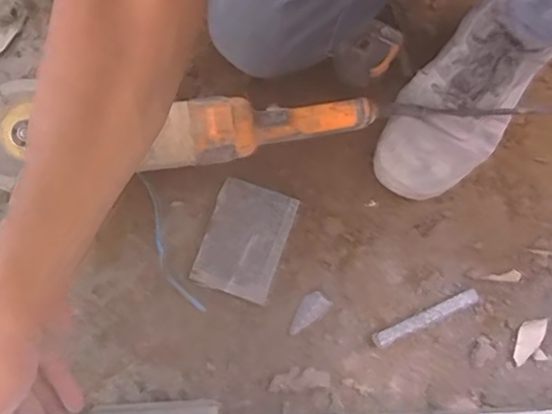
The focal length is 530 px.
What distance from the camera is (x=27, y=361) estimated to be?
1.256ft

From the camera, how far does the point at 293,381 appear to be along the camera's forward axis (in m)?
0.544

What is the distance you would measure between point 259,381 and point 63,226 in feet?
0.956

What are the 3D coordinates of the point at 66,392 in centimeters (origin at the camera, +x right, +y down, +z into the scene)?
(-18.9, 16.7, 46.2)

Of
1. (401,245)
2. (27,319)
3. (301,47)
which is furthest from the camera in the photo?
(401,245)

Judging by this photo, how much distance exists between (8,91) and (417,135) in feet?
1.342

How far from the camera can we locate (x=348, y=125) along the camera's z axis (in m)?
0.584

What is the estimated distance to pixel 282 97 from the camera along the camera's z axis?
2.068ft

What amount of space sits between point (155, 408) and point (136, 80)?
32.4 centimetres

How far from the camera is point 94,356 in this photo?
1.762 feet

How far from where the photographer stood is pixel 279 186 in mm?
603

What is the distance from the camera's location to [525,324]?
0.576m

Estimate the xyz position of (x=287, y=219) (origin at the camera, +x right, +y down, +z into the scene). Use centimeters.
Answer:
(1.2, 1.4, 58.4)

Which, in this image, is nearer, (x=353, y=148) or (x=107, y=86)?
(x=107, y=86)

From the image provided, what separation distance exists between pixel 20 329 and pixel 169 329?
213 millimetres

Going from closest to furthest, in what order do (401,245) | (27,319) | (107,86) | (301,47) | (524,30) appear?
(107,86), (27,319), (524,30), (301,47), (401,245)

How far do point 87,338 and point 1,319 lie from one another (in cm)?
18.3

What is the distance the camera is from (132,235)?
577 millimetres

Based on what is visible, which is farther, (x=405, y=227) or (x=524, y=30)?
(x=405, y=227)

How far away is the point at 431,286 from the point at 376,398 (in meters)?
0.134

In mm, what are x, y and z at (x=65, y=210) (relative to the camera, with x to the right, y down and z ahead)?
(-149, 2, 370)

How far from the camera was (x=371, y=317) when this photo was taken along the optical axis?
1.856ft
